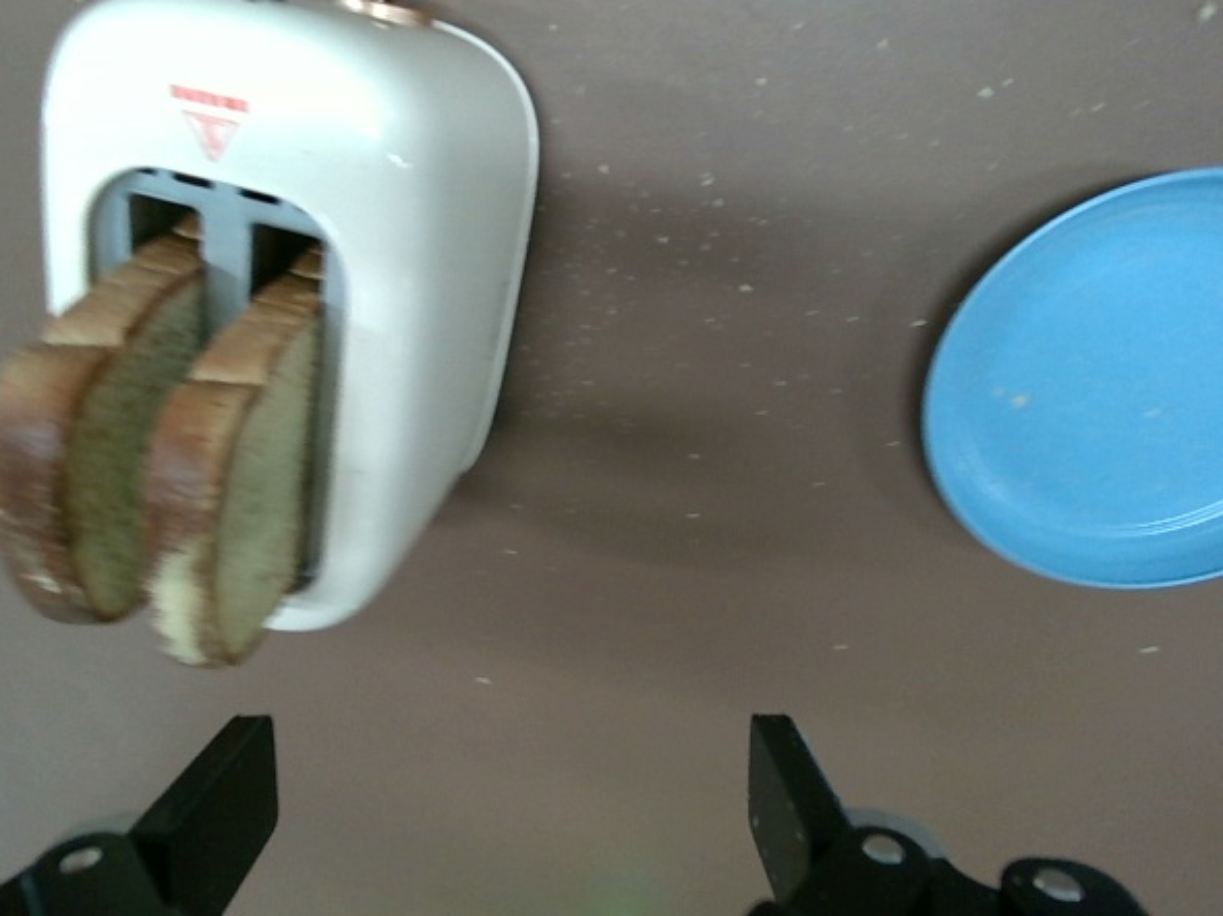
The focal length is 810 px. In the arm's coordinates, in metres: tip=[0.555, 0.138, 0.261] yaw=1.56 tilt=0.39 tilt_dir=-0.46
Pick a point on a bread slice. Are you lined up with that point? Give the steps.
Bread slice: at (77, 398)
Spot straight below the gripper: (637, 325)
Gap right in the picture ~ -0.125 m
Gap up in the picture ~ 0.048 m, ignoring height (the point only appears below the landing spot because of the viewpoint)
Picture right, in the arm's axes = (cos(yaw), sin(yaw)) = (cos(1.56), sin(1.56)) = (0.011, 1.000)
Picture up, in the arm's axes = (-sin(yaw), cos(yaw)) = (-1.000, 0.011)
Move = gap right * picture right + gap up * picture up = -0.125 * (0.011, 1.000) + 0.048 * (-1.000, 0.011) = (-0.049, -0.124) m
Goal = tip + move = (0.555, 0.138) + (-0.049, -0.124) = (0.506, 0.014) m
Distance to move = sqrt((-0.049)**2 + (-0.124)**2) = 0.133 m
Lined up (within 0.02 m)? 0.133 >= 0.02, so no
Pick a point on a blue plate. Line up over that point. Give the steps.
Blue plate: at (1072, 398)
Spot straight below the gripper: (637, 325)
Gap right in the picture ~ 0.208 m
Gap up in the picture ~ -0.028 m
Picture right, in the arm's axes = (cos(yaw), sin(yaw)) = (cos(1.56), sin(1.56)) = (0.011, 1.000)
Picture up, in the arm's axes = (-sin(yaw), cos(yaw)) = (-1.000, 0.011)
Move = gap right * picture right + gap up * picture up = 0.208 * (0.011, 1.000) + (-0.028) * (-1.000, 0.011) = (0.030, 0.208) m
Goal = tip + move = (0.555, 0.138) + (0.030, 0.208) = (0.585, 0.346) m
Distance to move = sqrt(0.030**2 + 0.208**2) = 0.210 m
Lined up to begin with (within 0.02 m)? 0.210 >= 0.02, so no
